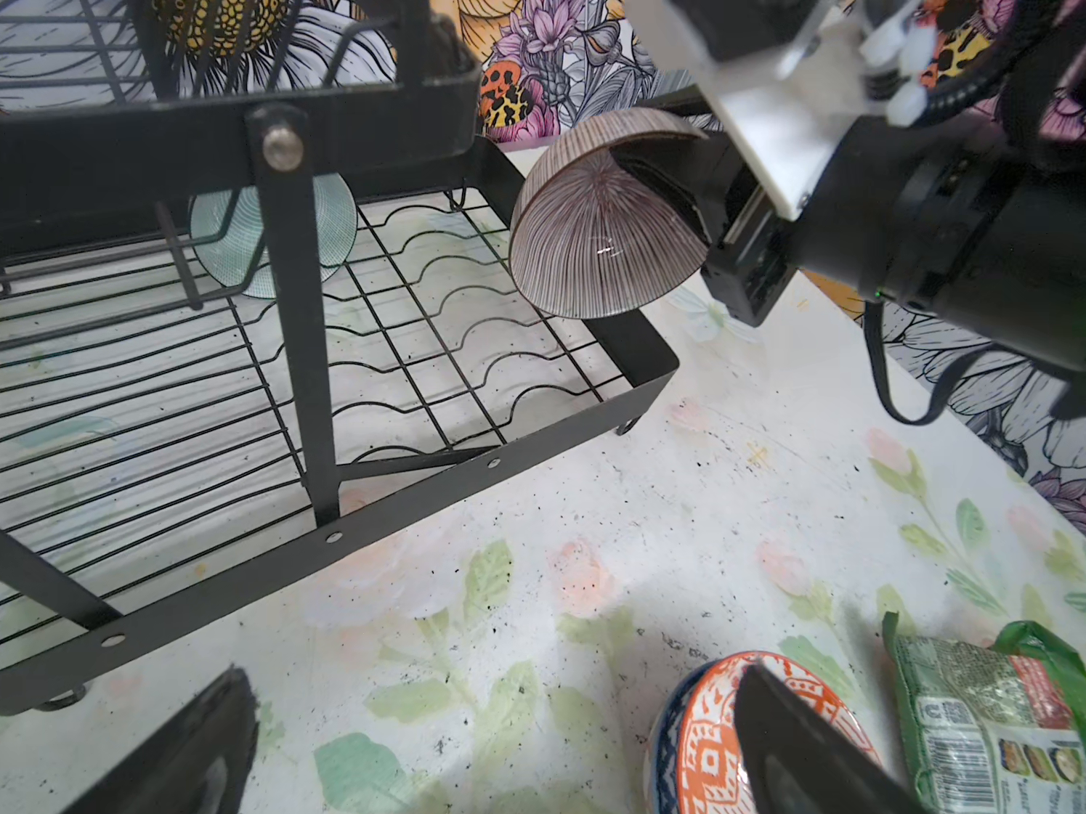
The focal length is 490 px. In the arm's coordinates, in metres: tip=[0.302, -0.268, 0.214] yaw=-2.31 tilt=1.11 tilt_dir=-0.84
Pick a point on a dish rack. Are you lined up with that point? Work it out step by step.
Dish rack: at (269, 567)
Where the gripper would land if lowered vertically: (416, 765)
Offset right in the picture ≈ -0.081 m
Offset up in the picture ≈ 0.072 m
Picture right, in the arm's axes = (cos(yaw), sin(yaw)) = (cos(-2.31), sin(-2.31)) = (-0.674, -0.739)
Picture up, in the arm's axes = (-sin(yaw), cos(yaw)) = (0.739, -0.674)
Move = offset right * picture right + offset up * picture up = -0.081 * (-0.674, -0.739) + 0.072 * (0.739, -0.674) = (0.108, 0.011) m
Goal = tip + move = (0.302, -0.268) + (0.108, 0.011) = (0.410, -0.257) m
Length of the move = sqrt(0.108^2 + 0.011^2) = 0.109 m
Lined up (within 0.02 m)? 0.109 >= 0.02, so no
